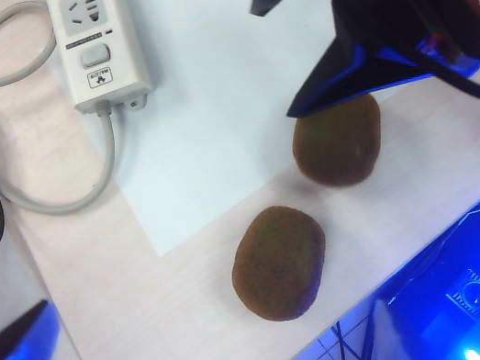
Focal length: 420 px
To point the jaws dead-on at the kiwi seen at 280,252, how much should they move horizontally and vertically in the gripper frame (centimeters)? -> Aligning the claw with the kiwi seen at 280,252 in gripper coordinates takes 2.5 cm to the right and 10.5 cm down.
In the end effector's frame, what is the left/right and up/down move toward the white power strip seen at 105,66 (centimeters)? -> It's 10.4 cm to the left and 2.4 cm down.
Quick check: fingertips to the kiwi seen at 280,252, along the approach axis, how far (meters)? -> Still 0.126 m.
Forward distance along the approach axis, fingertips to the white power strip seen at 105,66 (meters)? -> Something like 0.236 m.
